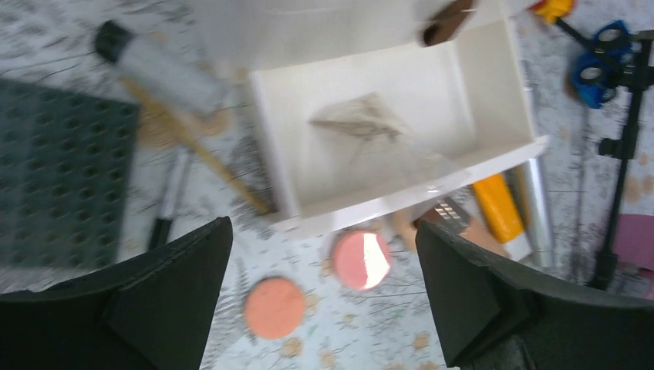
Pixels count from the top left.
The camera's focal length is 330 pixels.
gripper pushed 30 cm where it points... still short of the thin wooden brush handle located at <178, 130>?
No
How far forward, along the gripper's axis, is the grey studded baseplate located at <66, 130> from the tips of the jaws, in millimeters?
98 mm
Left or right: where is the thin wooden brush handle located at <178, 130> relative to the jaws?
Left
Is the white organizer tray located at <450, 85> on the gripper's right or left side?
Right
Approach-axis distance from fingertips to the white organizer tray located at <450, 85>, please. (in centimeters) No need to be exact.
23 cm
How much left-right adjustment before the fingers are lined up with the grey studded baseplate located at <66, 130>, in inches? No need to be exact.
7 in to the left
